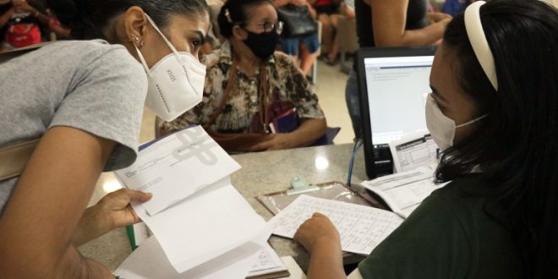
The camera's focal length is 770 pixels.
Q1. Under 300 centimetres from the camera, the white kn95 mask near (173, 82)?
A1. yes

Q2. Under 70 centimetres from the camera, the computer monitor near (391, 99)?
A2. no

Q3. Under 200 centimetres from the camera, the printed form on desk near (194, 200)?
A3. yes

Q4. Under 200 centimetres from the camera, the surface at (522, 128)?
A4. yes

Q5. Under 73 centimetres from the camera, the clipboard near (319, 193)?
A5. no

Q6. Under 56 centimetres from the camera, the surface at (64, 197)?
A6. no

